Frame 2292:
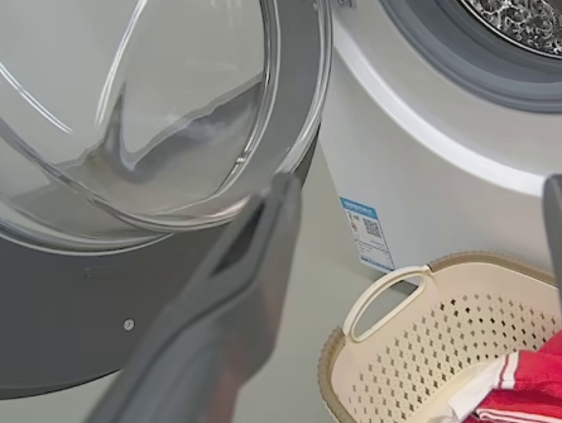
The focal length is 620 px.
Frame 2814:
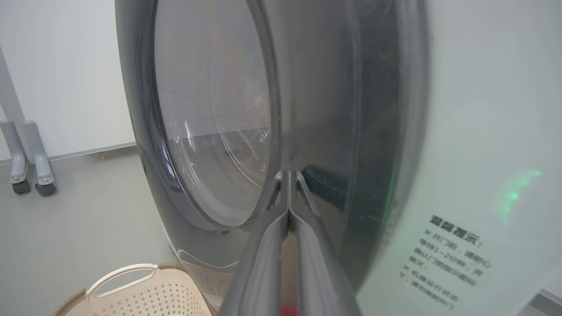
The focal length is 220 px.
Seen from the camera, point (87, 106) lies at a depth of 84.8 cm.
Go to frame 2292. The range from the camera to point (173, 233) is 46.2 cm.
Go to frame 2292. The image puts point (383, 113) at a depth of 62.6 cm.
